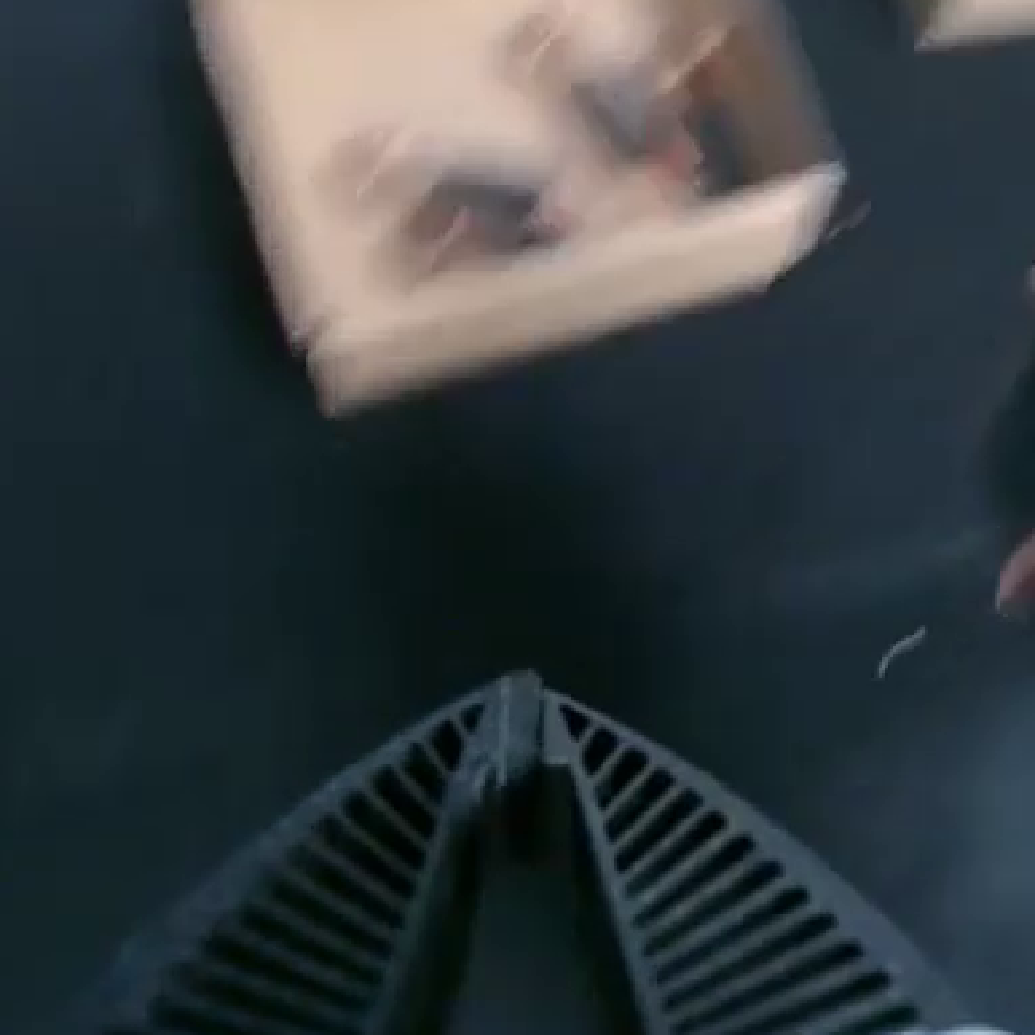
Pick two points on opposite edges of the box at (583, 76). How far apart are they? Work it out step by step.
Physical span ≈ 20.5 cm
Endpoints: (240, 178), (785, 17)
Span in pixels = √((785 - 240)² + (178 - 17)²) = 568 px
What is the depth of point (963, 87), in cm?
44.0
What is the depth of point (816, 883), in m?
0.095
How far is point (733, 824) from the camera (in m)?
0.102
